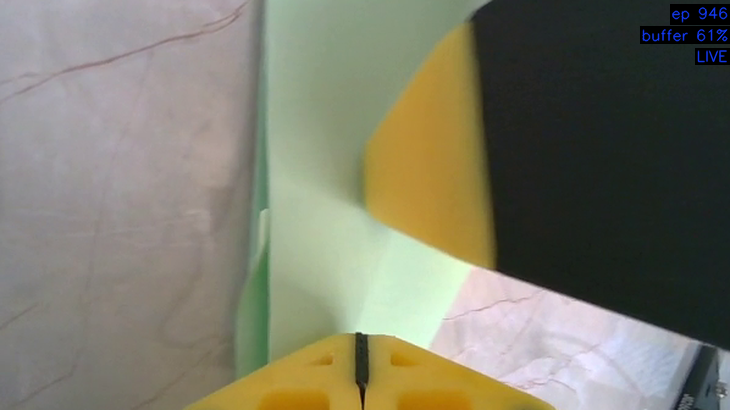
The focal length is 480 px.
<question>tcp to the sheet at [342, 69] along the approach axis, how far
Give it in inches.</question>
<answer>approx. 1.5 inches</answer>
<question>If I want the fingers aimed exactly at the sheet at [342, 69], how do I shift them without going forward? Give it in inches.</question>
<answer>0.2 inches to the left / 1.9 inches up</answer>
